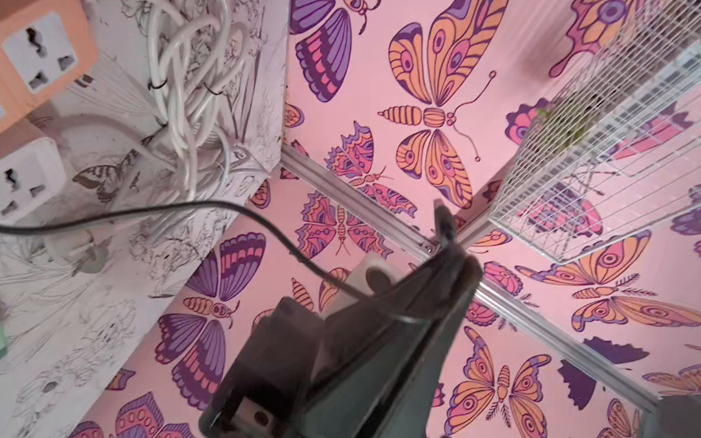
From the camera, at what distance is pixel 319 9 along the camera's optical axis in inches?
20.78

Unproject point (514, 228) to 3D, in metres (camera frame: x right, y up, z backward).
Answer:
(0.278, -0.016, -0.643)

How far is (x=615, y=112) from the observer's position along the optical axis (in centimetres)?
37.9

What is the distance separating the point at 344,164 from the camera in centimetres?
77.2

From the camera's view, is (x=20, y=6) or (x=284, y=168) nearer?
(x=20, y=6)

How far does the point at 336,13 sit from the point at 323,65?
9.2 centimetres

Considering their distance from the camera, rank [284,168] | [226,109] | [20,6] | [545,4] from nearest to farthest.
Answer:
[20,6]
[545,4]
[226,109]
[284,168]

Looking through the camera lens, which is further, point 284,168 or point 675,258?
point 284,168

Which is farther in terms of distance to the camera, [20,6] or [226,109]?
[226,109]

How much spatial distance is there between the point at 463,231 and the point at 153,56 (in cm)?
53.5

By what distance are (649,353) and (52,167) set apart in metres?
0.928

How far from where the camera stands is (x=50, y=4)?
0.202 m

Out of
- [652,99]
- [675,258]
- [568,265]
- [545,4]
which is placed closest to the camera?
[652,99]

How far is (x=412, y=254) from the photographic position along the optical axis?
32.00 inches

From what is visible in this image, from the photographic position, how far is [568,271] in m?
0.657

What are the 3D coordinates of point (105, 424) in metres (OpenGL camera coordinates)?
(-0.409, -0.323, -0.596)

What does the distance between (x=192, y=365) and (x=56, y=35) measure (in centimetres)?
57.5

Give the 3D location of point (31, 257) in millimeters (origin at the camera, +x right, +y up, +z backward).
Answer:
(-272, -31, -312)

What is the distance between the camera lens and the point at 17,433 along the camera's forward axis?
1.384 feet

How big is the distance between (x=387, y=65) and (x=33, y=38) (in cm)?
41.6

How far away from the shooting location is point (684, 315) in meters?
0.596

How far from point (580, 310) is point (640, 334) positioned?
0.101m

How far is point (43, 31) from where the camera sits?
20.5 cm
